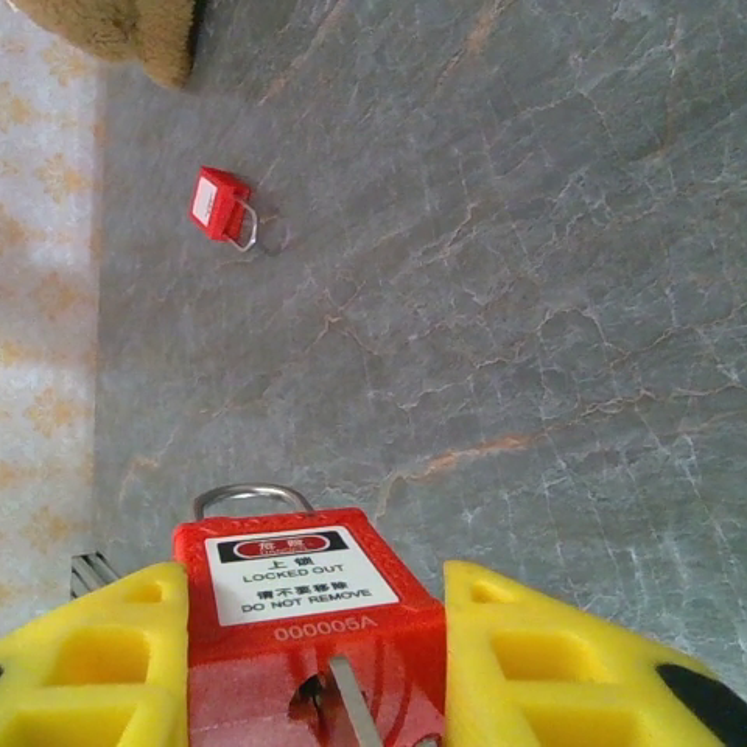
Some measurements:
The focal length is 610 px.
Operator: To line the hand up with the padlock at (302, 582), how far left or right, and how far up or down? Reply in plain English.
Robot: Adjust 0.3 cm to the left and 0.7 cm up.
